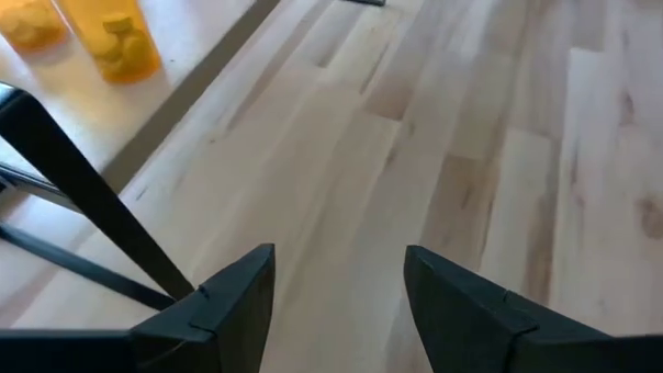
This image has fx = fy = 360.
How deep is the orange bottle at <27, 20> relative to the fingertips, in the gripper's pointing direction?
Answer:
5.5 centimeters
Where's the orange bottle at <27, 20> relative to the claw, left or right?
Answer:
Left
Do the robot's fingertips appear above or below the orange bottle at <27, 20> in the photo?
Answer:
Below
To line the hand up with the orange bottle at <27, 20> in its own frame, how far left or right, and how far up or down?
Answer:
Left 12.1 centimeters; up 7.4 centimeters
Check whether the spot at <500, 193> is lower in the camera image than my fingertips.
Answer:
No
